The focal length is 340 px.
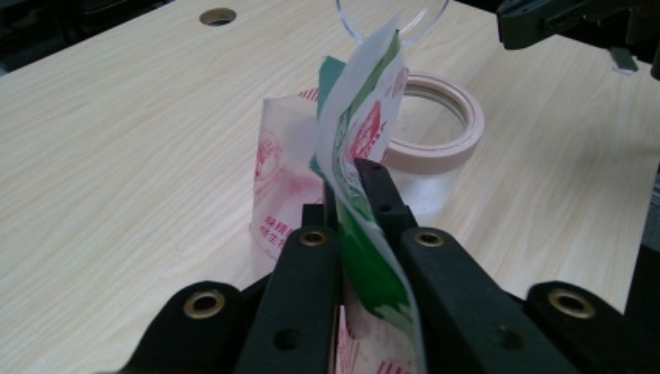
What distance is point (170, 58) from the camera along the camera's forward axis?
397 millimetres

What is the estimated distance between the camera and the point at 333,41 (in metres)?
0.42

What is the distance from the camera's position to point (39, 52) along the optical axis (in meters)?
1.43

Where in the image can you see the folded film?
(366, 123)

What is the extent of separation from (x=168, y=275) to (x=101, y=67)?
28.7cm

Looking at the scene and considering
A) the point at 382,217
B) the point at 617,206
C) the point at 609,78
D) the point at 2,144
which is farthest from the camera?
the point at 609,78

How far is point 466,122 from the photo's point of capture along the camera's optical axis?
0.692 ft

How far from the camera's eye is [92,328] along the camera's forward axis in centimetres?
21.8

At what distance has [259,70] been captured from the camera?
0.39 m

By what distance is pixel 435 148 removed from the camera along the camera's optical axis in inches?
7.52

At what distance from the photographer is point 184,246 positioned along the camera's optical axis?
0.830 feet

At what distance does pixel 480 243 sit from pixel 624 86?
0.30 meters

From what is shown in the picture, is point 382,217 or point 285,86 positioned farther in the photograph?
point 285,86

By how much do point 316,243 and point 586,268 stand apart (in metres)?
0.26

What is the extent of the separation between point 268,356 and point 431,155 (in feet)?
0.53

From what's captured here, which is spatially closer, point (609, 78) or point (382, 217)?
point (382, 217)

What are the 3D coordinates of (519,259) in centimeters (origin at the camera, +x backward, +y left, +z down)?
(-25.2, -14.2, 5.4)

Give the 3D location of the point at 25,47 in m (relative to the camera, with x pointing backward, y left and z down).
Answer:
(-1.435, 1.300, -0.597)
